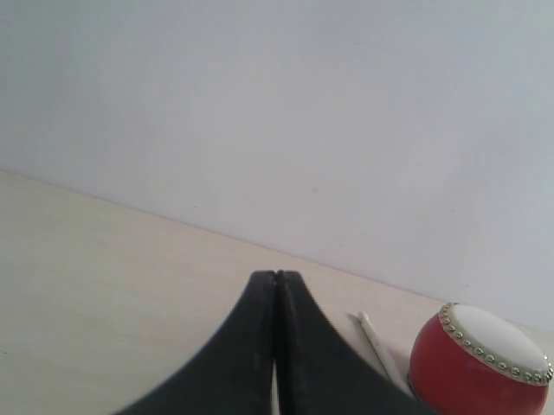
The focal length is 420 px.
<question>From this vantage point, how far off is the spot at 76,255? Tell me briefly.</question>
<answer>515 millimeters or so.</answer>
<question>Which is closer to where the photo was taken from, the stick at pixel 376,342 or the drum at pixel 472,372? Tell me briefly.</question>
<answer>The drum sits closer.</answer>
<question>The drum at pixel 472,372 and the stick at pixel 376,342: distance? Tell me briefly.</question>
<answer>Around 163 millimeters, point to point.</answer>
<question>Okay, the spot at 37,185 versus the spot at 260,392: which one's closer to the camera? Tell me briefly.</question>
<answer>The spot at 260,392, it seems.</answer>
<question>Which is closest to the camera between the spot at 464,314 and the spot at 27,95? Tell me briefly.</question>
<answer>The spot at 464,314.</answer>
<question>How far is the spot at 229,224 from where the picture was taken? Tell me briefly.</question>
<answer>About 711 millimeters.</answer>
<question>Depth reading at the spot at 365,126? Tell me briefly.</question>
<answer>Somewhere near 661 millimeters.</answer>
